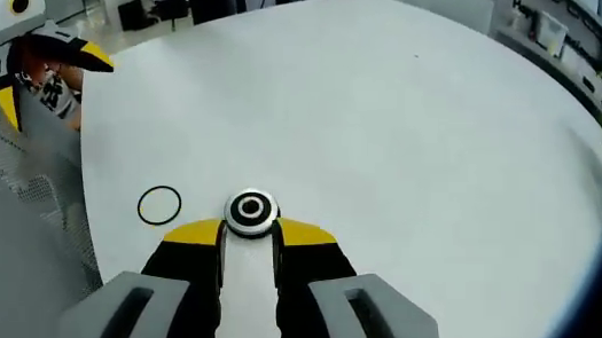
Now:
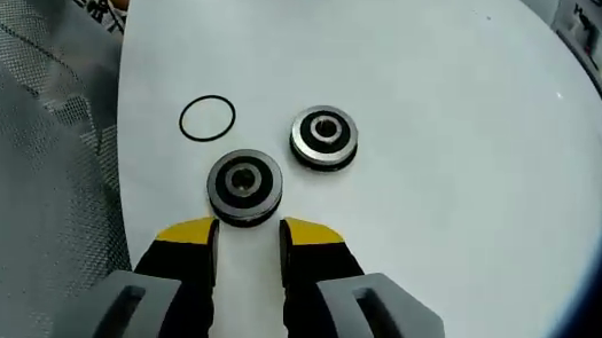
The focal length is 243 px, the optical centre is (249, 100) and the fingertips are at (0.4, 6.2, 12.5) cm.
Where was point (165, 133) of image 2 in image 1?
[127, 219]
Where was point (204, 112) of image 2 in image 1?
[156, 201]
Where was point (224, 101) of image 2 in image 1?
[171, 190]
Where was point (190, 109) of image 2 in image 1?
[145, 198]
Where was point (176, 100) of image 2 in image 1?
[132, 189]
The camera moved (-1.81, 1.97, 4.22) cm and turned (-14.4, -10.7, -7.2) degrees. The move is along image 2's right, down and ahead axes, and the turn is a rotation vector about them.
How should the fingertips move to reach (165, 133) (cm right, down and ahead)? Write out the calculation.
Match in image 1: (127, 219)
Lens distortion: too large to triangulate
Depth by eye ≈ 17.7 cm
Right of the camera ≈ -6.4 cm
Down from the camera ≈ 2.6 cm
Offset = (right, down, depth) − fingertips = (-6.4, 2.6, 17.7) − (0.4, 6.2, 12.5) = (-6.8, -3.6, 5.2) cm
Between the fingers? no
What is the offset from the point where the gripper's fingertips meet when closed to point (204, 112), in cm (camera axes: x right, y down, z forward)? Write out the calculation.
Match in image 1: (156, 201)
Lens distortion: too large to triangulate
Depth by eye ≈ 18.7 cm
Right of the camera = (x − centre x) × depth / focal length = (204 − 249) × 18.7 / 243 = -3.5 cm
Down from the camera = (y − centre y) × depth / focal length = (112 − 100) × 18.7 / 243 = 0.9 cm
Offset = (right, down, depth) − fingertips = (-3.5, 0.9, 18.7) − (0.4, 6.2, 12.5) = (-3.9, -5.3, 6.2) cm
Between the fingers? no
